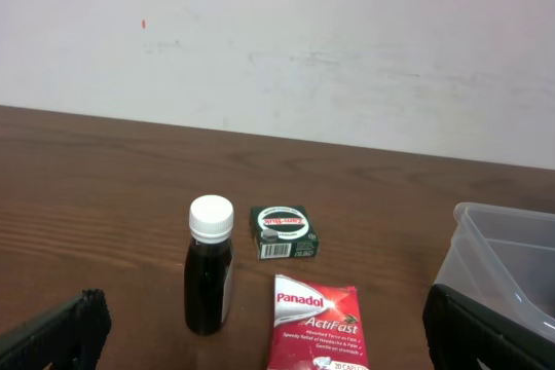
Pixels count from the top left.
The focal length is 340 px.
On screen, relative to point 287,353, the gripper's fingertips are higher.
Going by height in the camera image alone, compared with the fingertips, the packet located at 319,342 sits lower.
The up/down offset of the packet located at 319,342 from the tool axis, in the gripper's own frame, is 13.0 centimeters down.
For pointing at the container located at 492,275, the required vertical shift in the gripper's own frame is down.
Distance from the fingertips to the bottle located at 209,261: 13.9 centimeters.
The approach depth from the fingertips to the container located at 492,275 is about 11.4 centimeters.
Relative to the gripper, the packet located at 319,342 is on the right.
